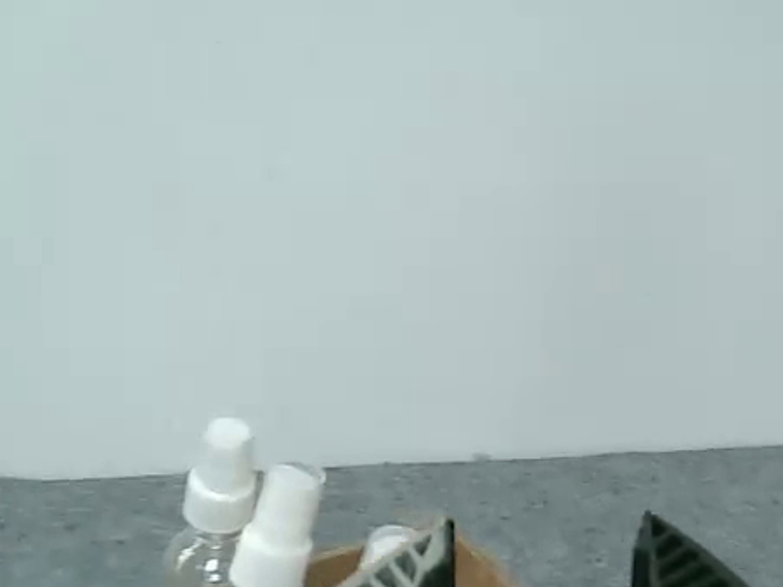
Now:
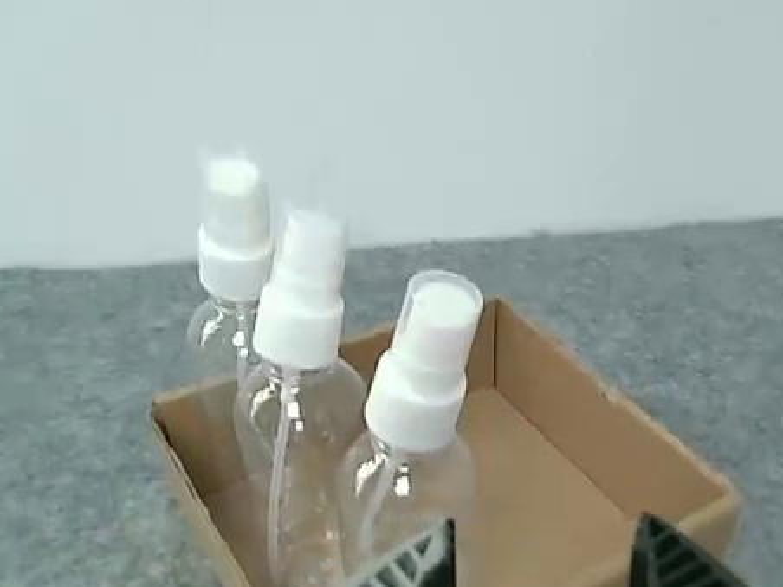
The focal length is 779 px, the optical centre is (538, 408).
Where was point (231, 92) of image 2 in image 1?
[216, 333]
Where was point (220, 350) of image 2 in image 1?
[193, 574]
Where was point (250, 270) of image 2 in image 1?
[231, 509]
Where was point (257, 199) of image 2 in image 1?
[244, 451]
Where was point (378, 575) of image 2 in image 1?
on the gripper
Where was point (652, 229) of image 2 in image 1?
[583, 457]
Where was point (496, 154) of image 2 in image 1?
[446, 390]
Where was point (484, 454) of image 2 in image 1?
out of view
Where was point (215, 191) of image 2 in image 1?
[208, 442]
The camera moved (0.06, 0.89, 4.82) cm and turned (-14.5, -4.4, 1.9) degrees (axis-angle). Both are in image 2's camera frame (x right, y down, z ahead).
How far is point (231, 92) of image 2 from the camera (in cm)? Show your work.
In image 1: (216, 333)
Lens distortion: small
With the camera's turn undone = (216, 333) rotated by (14.5, 4.4, -1.9) degrees = (263, 140)
Shift in y = 140 - 92 = 48 px
Pixels from centre = 140 - 408 = -268 px
Depth = (focal length * move down - pixels from centre * move ahead) / shift = (779 * 0.89 - (-268) * 4.82) / 48 = (693.31 - (-1291.76)) / 48 = 1985.07 / 48 = 41.4 cm
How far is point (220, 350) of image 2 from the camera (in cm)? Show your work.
In image 1: (193, 574)
Lens distortion: small
With the camera's turn undone = (193, 574) rotated by (14.5, 4.4, -1.9) degrees = (271, 382)
Shift in x = 271 - 220 = 51 px
Pixels from centre = 271 - 538 = -267 px
Depth = (focal length * move right - pixels from centre * move ahead) / shift = (779 * 0.06 - (-267) * 4.82) / 51 = (46.74 - (-1286.94)) / 51 = 1333.68 / 51 = 26.2 cm
